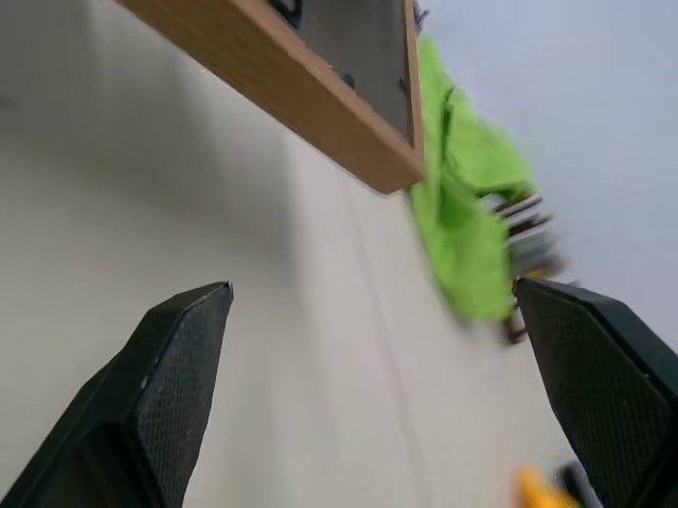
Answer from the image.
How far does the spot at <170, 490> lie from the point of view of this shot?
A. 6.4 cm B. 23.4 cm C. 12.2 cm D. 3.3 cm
A.
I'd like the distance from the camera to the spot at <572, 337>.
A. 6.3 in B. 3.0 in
B.
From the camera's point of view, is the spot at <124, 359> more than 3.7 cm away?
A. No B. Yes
B.
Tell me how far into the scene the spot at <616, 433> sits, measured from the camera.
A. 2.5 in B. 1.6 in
A.
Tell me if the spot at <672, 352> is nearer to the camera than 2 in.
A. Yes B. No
B.
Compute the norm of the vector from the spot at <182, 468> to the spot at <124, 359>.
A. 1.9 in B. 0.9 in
B.
